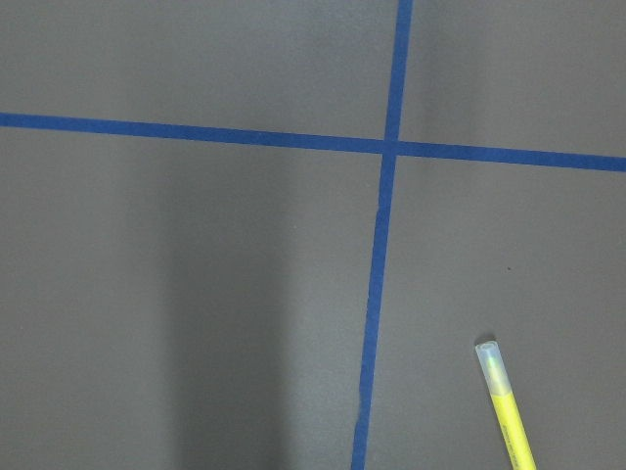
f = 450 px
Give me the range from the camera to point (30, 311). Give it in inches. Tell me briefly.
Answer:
Point (30, 311) appears at a camera distance of 13.5 inches.
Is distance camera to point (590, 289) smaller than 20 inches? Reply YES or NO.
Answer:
YES
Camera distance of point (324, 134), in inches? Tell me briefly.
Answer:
Judging by eye, point (324, 134) is 12.8 inches from the camera.
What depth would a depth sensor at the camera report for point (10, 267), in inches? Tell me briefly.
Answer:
Point (10, 267) lies at roughly 13.5 inches from the camera.
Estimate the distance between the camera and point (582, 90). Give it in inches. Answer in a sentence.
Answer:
Seen from the camera, point (582, 90) lies at a depth of 12.3 inches.
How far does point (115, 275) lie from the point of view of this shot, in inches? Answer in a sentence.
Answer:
From where the picture was taken, point (115, 275) is about 13.3 inches away.
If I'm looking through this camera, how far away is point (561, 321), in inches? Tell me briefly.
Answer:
Looking through the camera, point (561, 321) is about 12.8 inches away.
